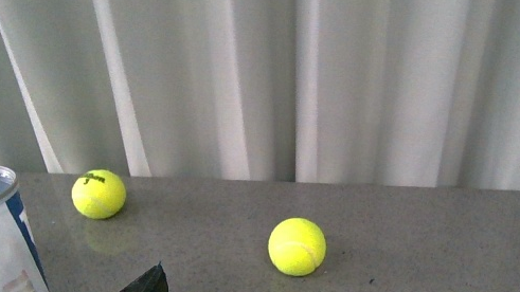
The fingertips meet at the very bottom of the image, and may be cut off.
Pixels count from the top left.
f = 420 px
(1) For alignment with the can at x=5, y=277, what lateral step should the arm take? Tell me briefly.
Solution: 189mm left, roughly.
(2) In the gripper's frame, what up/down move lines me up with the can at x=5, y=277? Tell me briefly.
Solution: It's 106mm down.
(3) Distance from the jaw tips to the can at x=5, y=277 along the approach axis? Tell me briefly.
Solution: Looks like 115mm.
